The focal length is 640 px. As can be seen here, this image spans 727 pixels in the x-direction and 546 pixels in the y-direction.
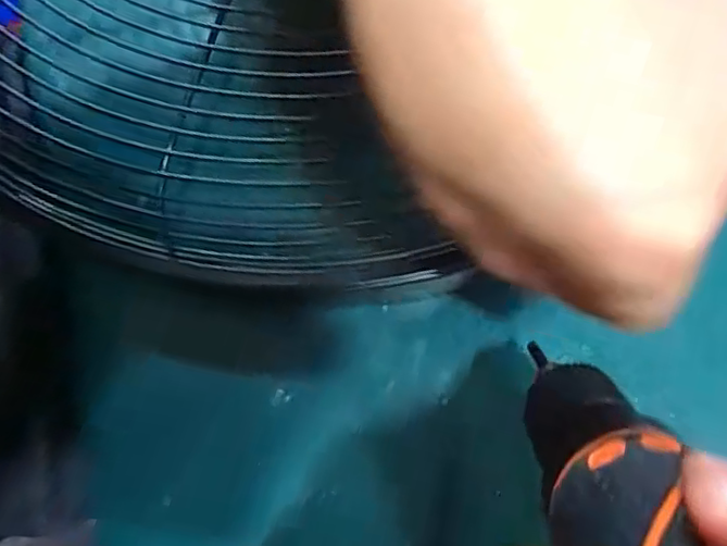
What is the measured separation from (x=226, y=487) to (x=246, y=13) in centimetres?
21.9

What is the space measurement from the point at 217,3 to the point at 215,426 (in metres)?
0.20

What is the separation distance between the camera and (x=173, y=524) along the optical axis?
272mm

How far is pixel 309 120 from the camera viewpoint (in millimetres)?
308

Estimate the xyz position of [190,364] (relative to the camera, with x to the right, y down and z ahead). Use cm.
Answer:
(-6.9, 3.6, 28.5)

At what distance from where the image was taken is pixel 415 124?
13.2 cm

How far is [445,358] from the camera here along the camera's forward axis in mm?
274

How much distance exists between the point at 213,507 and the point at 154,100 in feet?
0.61

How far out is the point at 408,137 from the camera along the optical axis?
5.31 inches

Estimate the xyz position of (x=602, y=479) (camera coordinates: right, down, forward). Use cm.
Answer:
(5.4, 4.6, 14.5)

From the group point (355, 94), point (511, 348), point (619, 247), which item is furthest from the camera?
point (355, 94)

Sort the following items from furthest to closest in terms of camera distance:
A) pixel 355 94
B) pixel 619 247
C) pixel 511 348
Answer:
pixel 355 94, pixel 511 348, pixel 619 247

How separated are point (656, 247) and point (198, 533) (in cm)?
21.4

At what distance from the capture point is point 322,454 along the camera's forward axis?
0.881 feet

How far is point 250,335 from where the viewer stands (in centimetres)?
28.8

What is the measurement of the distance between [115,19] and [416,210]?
184mm

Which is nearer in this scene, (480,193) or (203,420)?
(480,193)

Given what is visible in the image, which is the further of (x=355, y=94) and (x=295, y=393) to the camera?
(x=355, y=94)

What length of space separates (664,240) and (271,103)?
0.23 m

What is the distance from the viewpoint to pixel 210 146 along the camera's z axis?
31.1cm

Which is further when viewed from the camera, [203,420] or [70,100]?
[70,100]

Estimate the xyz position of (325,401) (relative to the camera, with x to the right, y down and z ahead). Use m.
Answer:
(-0.014, 0.051, 0.274)

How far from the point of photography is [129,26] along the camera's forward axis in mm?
331
